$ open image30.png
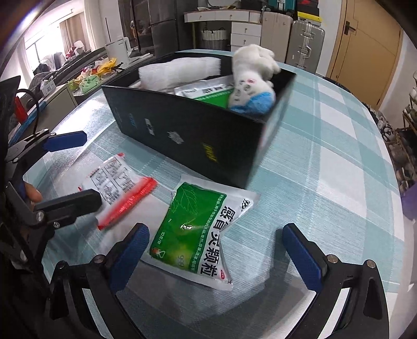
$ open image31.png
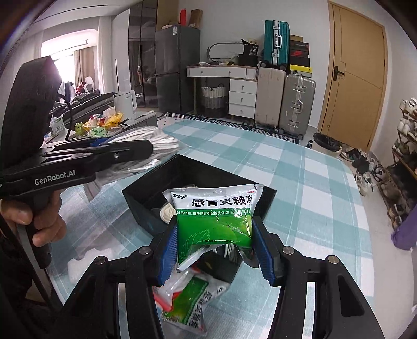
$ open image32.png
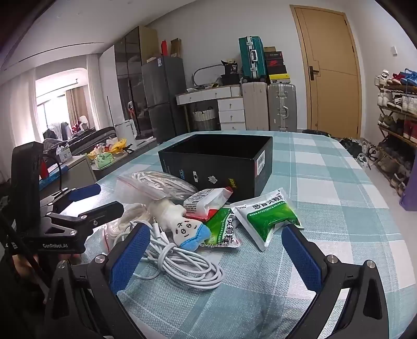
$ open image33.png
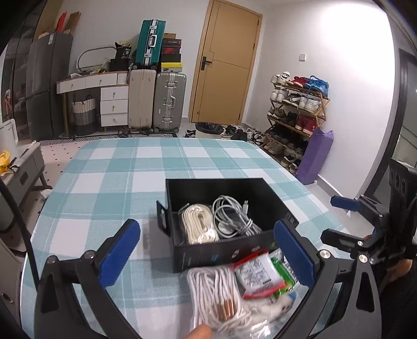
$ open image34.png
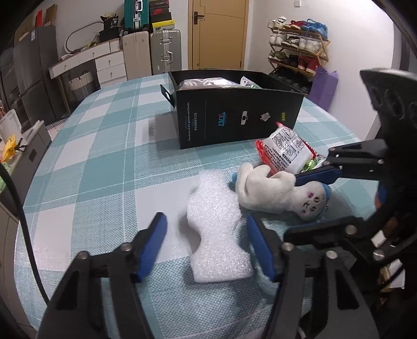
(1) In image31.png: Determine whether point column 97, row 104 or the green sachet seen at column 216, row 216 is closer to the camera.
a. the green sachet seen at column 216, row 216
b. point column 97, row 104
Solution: a. the green sachet seen at column 216, row 216
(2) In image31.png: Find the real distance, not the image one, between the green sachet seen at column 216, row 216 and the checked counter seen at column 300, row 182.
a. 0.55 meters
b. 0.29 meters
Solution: b. 0.29 meters
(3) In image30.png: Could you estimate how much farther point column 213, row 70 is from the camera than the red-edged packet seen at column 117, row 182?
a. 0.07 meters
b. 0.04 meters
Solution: b. 0.04 meters
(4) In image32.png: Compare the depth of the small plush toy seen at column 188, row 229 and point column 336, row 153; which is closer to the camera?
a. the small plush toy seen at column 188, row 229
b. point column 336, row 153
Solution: a. the small plush toy seen at column 188, row 229
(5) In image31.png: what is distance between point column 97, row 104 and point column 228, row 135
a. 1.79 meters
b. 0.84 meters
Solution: a. 1.79 meters
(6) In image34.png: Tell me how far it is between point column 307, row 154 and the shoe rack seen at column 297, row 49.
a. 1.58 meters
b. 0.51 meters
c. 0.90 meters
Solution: a. 1.58 meters
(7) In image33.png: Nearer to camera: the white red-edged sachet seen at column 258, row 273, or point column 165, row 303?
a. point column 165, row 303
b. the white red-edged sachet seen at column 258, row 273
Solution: a. point column 165, row 303
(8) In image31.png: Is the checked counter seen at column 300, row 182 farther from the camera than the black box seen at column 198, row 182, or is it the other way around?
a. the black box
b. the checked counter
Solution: b. the checked counter
